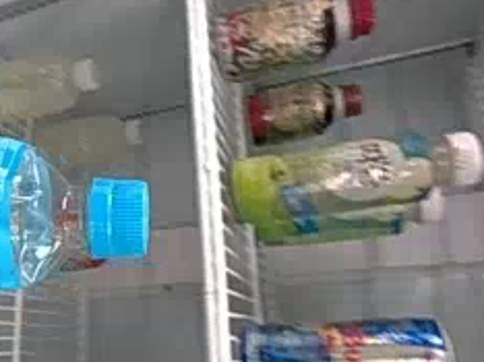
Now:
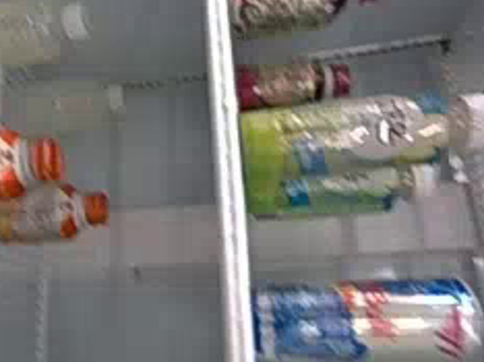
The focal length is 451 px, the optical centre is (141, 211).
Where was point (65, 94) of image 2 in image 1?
[87, 132]
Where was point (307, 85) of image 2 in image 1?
[316, 109]
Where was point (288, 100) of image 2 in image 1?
[297, 125]
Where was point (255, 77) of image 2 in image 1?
[265, 103]
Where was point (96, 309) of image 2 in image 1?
[131, 324]
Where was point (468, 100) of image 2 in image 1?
[450, 139]
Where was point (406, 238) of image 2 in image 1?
[432, 252]
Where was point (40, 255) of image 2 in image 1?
[78, 275]
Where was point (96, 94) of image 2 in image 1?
[115, 130]
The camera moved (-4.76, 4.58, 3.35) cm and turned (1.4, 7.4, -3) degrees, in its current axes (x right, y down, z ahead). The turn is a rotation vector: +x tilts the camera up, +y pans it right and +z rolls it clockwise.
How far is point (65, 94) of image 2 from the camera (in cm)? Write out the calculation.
In image 1: (87, 132)
Lens distortion: small
Corrected for the turn = (87, 132) rotated by (-1.4, -7.4, 3) degrees = (31, 137)
Parallax in y = 137 - 94 = 43 px
Pixels from centre = 137 - 211 = -74 px
Depth = (focal length × move down - pixels from centre × move ahead) / parallax = (451 × 4.58 - (-74) × 3.35) / 43 = (2065.58 - (-247.9)) / 43 = 2313.48 / 43 = 53.8 cm
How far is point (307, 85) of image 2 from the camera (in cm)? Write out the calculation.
In image 1: (316, 109)
Lens distortion: small
Corrected for the turn = (316, 109) rotated by (-1.4, -7.4, 3) degrees = (256, 132)
Parallax in x = 256 - 307 = -51 px
Pixels from centre = 256 - 141 = 115 px
Depth = (focal length × move right - pixels from centre × move ahead) / parallax = (451 × (-4.76) - 115 × 3.35) / (-51) = (-2146.76 - 385.25) / (-51) = -2532.01 / (-51) = 49.6 cm
